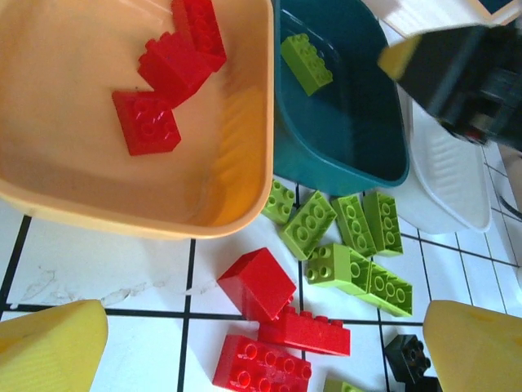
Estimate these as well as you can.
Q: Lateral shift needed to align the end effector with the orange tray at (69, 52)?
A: The TCP must translate sideways to align with the orange tray at (69, 52), by 13.3cm left.
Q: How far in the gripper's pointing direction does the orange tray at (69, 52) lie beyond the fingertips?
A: Along the gripper's pointing direction, the orange tray at (69, 52) lies ahead of the fingertips by 17.2cm.
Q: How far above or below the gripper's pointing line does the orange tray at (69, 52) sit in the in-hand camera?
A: In the tool frame, the up-or-down offset from the tool line to the orange tray at (69, 52) is 6.4cm up.
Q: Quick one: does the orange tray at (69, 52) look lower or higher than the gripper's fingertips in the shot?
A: The orange tray at (69, 52) is higher in the shot.
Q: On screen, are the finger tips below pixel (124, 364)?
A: No.
